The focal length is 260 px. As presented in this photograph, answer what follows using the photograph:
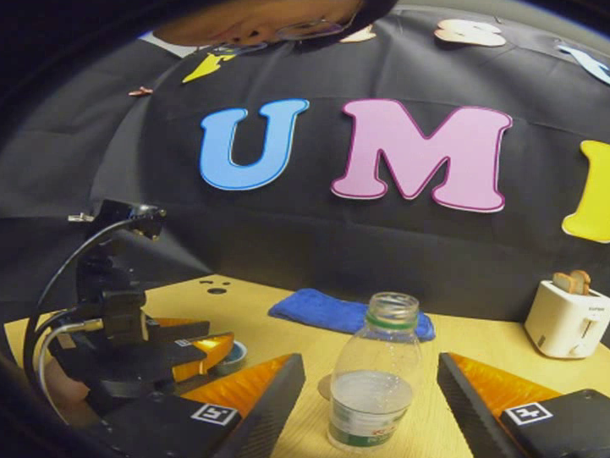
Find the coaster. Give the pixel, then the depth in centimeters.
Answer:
(322, 386), 28.2 centimeters

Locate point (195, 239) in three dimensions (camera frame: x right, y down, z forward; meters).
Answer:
(-0.343, 0.018, 0.733)

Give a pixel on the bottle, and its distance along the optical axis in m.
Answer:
(374, 372), 0.145 m

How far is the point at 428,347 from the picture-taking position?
0.376 meters

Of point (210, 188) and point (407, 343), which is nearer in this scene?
point (407, 343)

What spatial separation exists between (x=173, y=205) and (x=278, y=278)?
426mm

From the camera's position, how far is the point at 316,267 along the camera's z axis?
2.070 ft

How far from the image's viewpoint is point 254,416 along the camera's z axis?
0.220 feet

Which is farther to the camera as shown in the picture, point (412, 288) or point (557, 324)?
point (412, 288)

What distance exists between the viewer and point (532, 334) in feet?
1.158

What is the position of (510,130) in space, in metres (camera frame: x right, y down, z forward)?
(0.411, -0.282, 0.376)

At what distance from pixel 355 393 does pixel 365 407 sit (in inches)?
0.64

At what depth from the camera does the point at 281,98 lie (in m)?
0.579

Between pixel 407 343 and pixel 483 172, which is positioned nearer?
pixel 407 343

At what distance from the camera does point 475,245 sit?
0.460 m

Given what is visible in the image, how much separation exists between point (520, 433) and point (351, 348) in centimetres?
14.5

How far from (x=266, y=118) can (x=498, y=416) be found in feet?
2.390

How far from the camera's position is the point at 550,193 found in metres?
0.360

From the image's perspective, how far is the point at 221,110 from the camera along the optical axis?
647 mm
